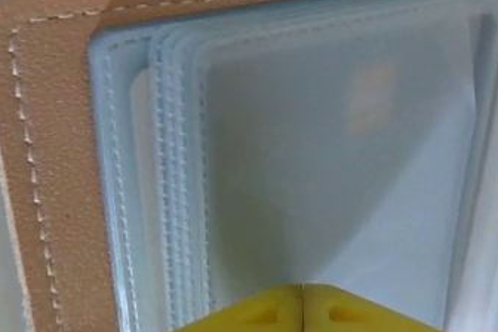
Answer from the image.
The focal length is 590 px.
One statement says the tan leather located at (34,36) is right of the image centre; another says it is left. Which should be rejected, the second or the first?

The first

Dragging the tan leather to the right in the image: toward the centre or away from the centre?

Toward the centre

